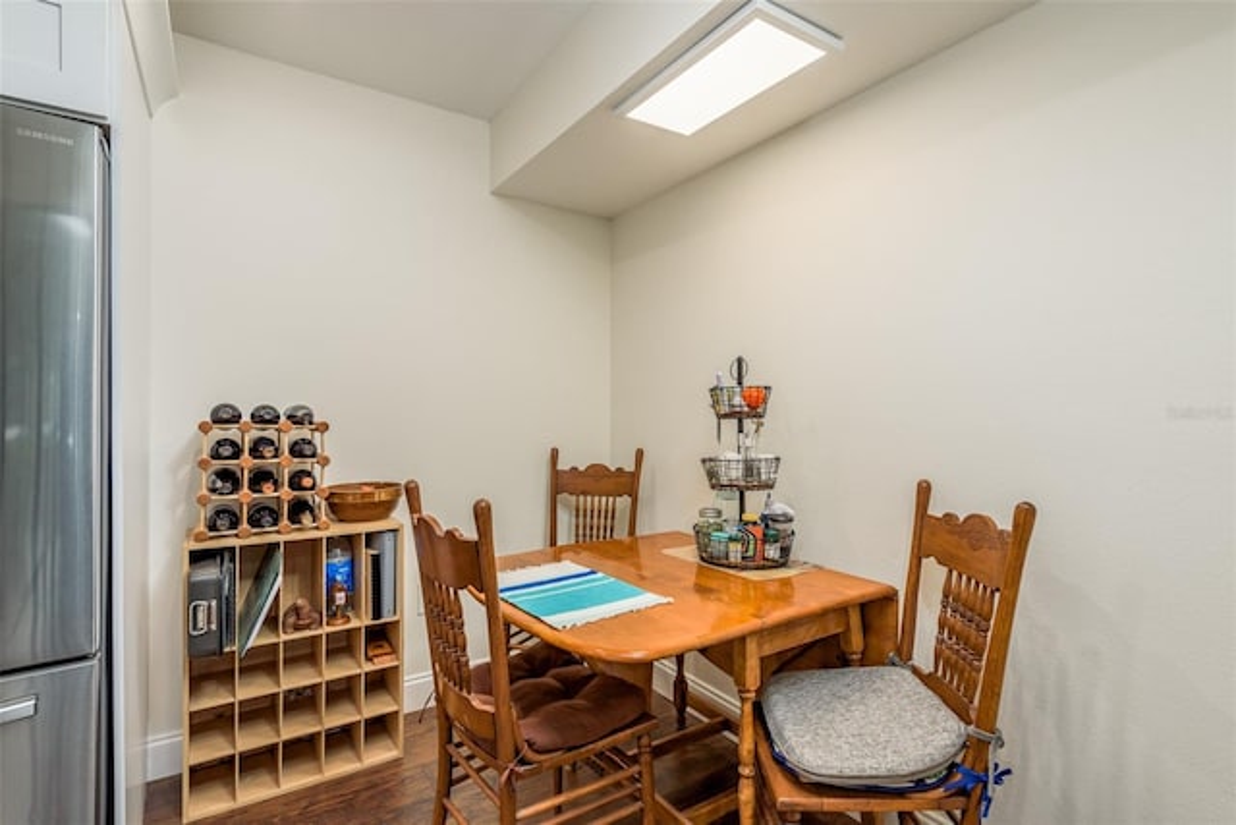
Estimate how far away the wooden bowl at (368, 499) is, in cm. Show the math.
Edge pixels: (324, 498), (402, 493)
Actual size ≈ 29.2 cm
Size in pixels = √((402 − 324)² + (498 − 493)²) = 78 px
Focal length ≈ 610 px
Distance from the camera = focal length × actual size / size in pixels = 610 × 29.2 / 78 = 228.4 cm
